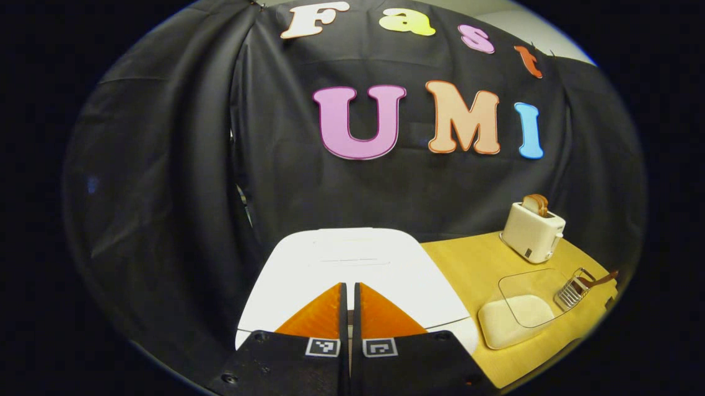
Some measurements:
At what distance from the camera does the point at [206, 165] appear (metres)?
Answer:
Its depth is about 0.424 m.
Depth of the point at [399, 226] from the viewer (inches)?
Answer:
Maybe 26.5 in.
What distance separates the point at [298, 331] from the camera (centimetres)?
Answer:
I'd say 7.7 cm.
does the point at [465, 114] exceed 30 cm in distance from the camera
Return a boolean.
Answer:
True
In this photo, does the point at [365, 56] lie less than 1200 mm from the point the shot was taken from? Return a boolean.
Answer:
True
